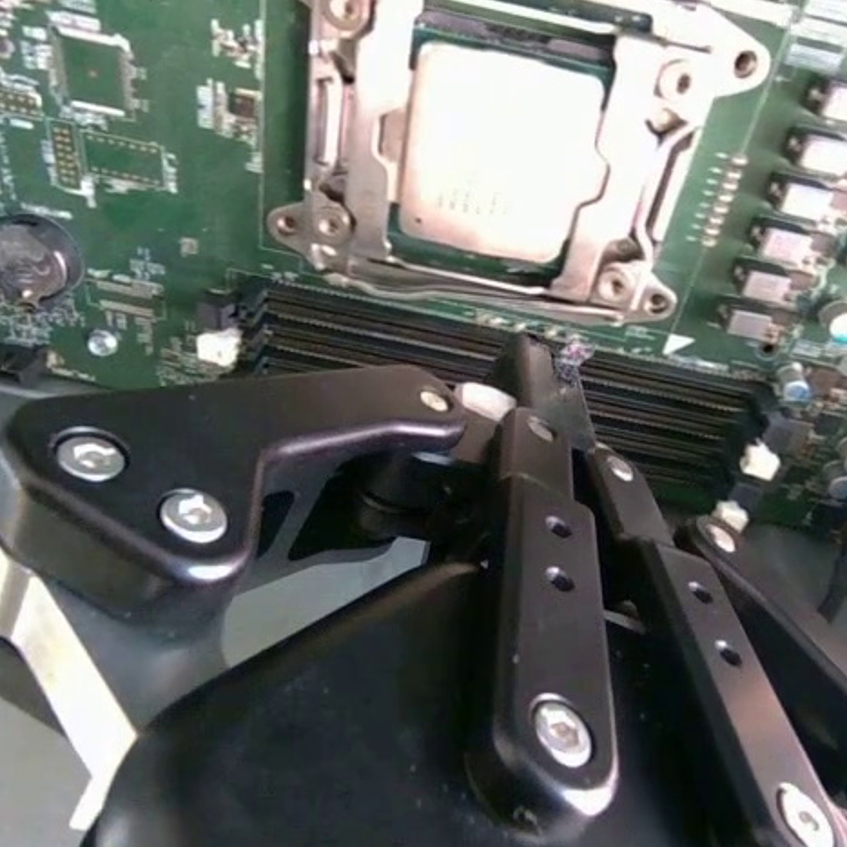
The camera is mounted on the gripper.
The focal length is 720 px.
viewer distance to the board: 0.18 metres.
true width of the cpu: 0.04 metres.
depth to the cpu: 0.15 metres.
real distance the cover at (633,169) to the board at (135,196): 0.12 metres.
